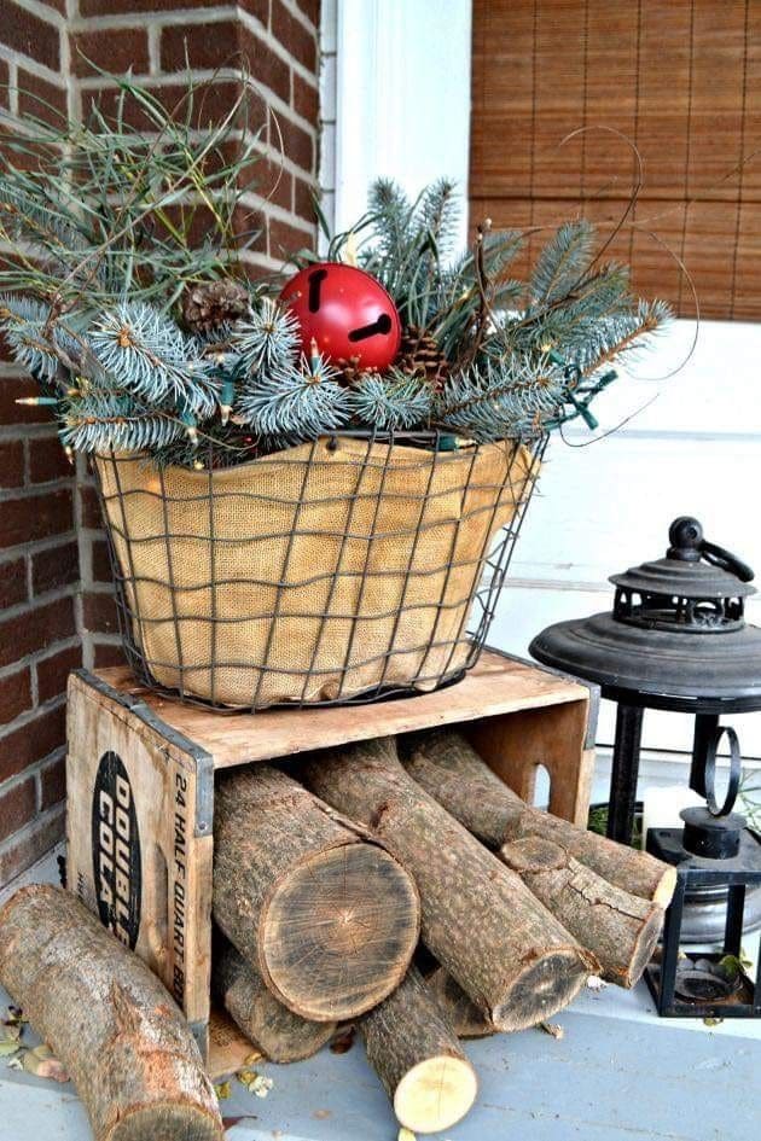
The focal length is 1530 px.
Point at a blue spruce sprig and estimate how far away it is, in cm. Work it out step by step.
Position in the image: (154, 359)
Edge pixels: (99, 318), (216, 405)
Size in pixels = √((216 − 99)² + (405 − 318)²) = 146 px
True size ≈ 11.7 cm
Distance from the camera = focal length × true size ÷ size in pixels = 1530 × 11.7 ÷ 146 = 122.6 cm
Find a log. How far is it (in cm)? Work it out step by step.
Position in the image: (458, 890)
Edge pixels: (340, 752), (559, 1008)
Size in pixels = √((559 − 340)² + (1008 − 752)²) = 337 px
True size ≈ 29.1 cm
Distance from the camera = focal length × true size ÷ size in pixels = 1530 × 29.1 ÷ 337 = 132.1 cm
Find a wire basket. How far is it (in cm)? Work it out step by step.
Position in the image: (313, 566)
Edge pixels: (117, 595), (516, 534)
Size in pixels = √((516 − 117)² + (595 − 534)²) = 404 px
True size ≈ 36.2 cm
Distance from the camera = focal length × true size ÷ size in pixels = 1530 × 36.2 ÷ 404 = 137.1 cm
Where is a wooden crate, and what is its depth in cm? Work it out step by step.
Position in the image: (190, 745)
Edge pixels: (70, 843), (596, 694)
Size in pixels = √((596 − 70)² + (843 − 694)²) = 547 px
True size ≈ 49.7 cm
Distance from the camera = focal length × true size ÷ size in pixels = 1530 × 49.7 ÷ 547 = 139.0 cm
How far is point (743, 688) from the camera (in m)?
1.44
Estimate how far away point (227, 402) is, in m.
1.26
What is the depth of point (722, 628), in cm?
152.4
